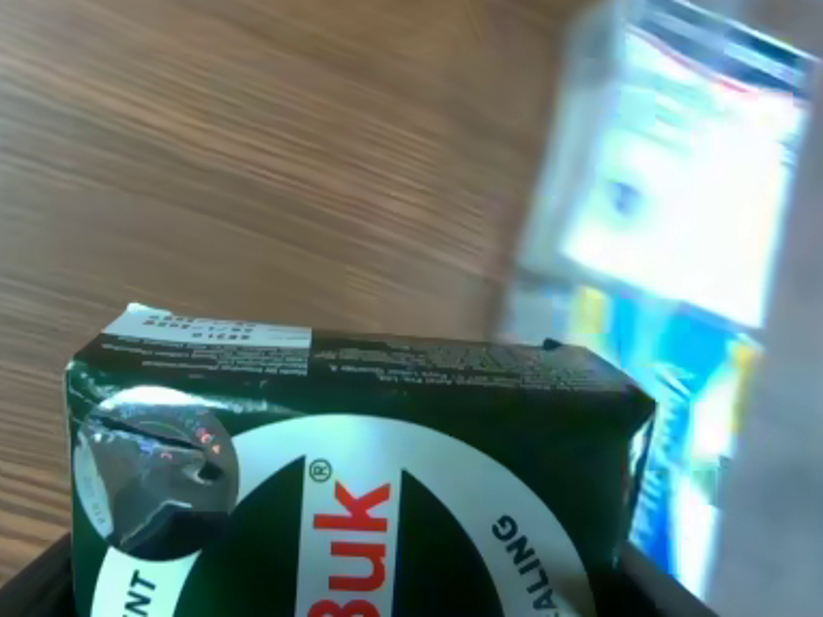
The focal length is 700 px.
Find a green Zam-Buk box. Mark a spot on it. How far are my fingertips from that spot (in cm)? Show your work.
Where the fingertips would meet: at (340, 555), depth ≈ 9.5 cm
Green Zam-Buk box: at (353, 493), depth ≈ 7.1 cm
Ahead = object depth − fingertip depth = 7.1 − 9.5 = -2.4 cm
Right of the fingertips ≈ 0.2 cm
Down from the fingertips ≈ -1.5 cm
Straight-line distance = √(ahead² + right² + down²) = √((-2.4)² + 0.2² + (-1.5)²) = 2.8 cm
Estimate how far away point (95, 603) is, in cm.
7.3
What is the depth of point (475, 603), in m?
0.07
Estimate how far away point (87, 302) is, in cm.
23.5
